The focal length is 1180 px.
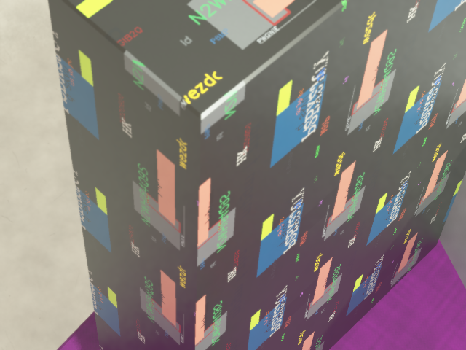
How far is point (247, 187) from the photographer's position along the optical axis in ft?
1.079

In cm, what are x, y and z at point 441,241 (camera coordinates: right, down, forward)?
(10.5, 3.4, 59.2)

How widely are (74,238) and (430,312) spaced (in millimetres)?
1085

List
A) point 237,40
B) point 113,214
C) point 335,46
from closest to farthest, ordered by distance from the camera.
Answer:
point 237,40, point 335,46, point 113,214

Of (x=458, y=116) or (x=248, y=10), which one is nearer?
(x=248, y=10)

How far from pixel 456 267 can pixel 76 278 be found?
105.1 cm

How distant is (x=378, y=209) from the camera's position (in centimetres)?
45.7

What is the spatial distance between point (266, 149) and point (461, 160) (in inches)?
8.24

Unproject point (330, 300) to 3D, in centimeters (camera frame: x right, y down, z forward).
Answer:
(4.1, 5.3, 49.4)

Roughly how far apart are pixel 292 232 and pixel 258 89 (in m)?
0.109

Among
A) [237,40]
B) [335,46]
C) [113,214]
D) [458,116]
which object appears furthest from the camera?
[458,116]

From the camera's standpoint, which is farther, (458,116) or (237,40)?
(458,116)

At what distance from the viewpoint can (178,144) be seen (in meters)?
0.295

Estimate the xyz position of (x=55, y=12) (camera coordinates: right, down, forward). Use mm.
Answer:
(-45, -41, 300)

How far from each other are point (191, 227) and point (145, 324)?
0.104 m

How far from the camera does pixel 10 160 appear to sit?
5.485ft

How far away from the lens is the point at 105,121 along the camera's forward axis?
1.056 ft

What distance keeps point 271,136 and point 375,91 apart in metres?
0.055

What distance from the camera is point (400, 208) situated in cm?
48.3

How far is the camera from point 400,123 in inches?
15.83

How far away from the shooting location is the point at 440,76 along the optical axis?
1.316 feet

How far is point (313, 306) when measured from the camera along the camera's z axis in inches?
18.88

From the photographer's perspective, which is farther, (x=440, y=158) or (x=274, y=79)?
(x=440, y=158)
